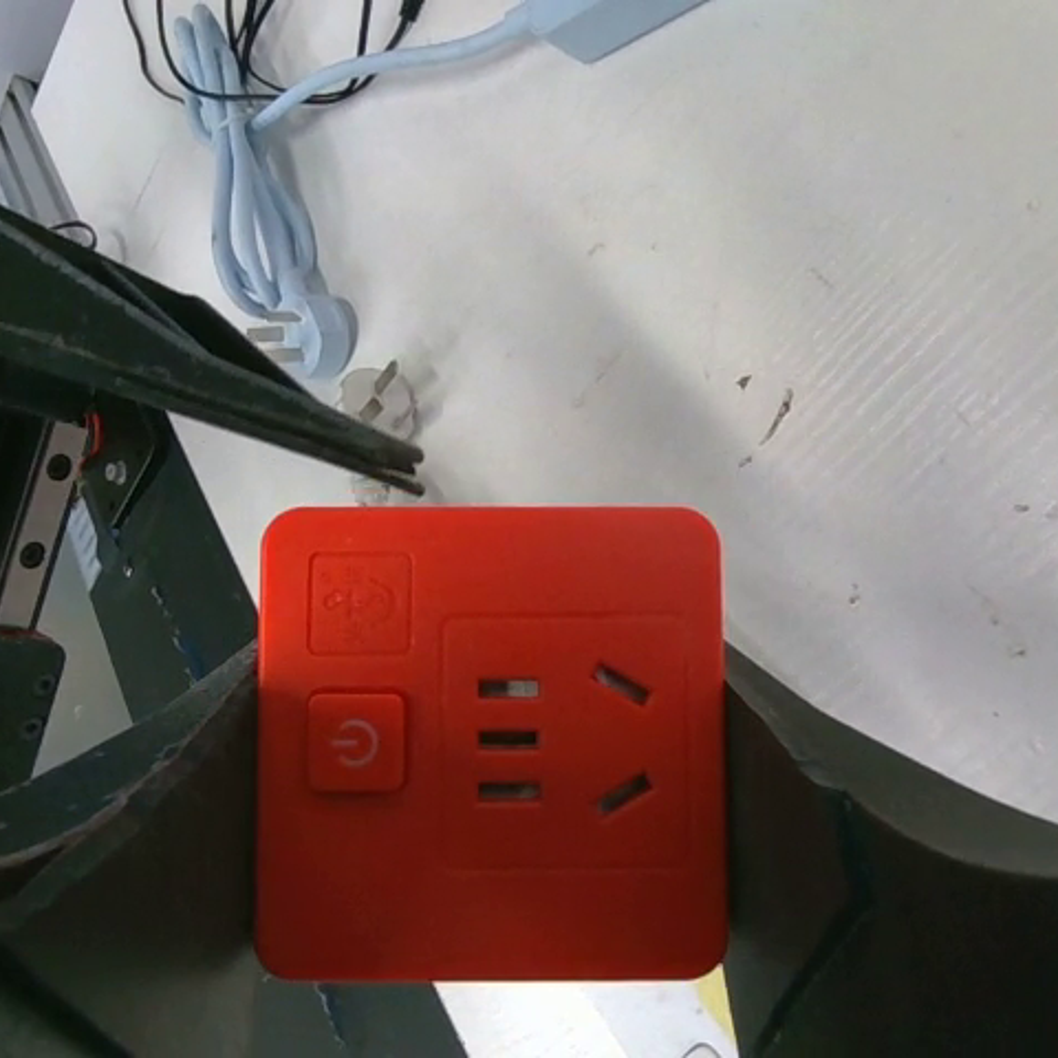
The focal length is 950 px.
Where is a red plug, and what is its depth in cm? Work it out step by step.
Pixel: (494, 640)
Edges: (491, 510), (491, 979)
Apparent size = 979 - 510 = 469 px
True size ~ 5.7 cm
Depth = focal length * true size / apparent size = 950 * 5.7 / 469 = 11.5 cm
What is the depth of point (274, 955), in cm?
11.5
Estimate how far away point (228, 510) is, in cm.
46.3
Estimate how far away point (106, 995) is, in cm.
7.4
